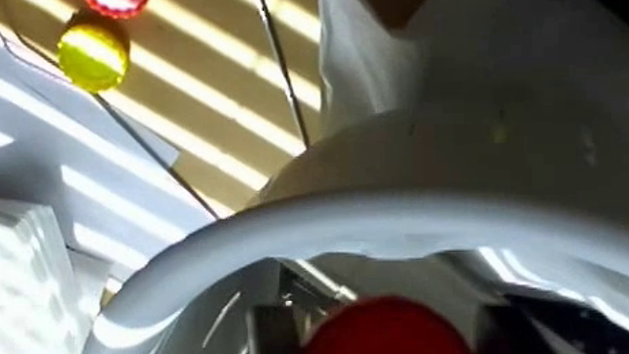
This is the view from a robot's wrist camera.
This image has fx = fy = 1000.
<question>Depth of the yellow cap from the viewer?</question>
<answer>About 43.9 centimetres from the camera.</answer>
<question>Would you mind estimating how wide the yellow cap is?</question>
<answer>Close to 3.3 centimetres.</answer>
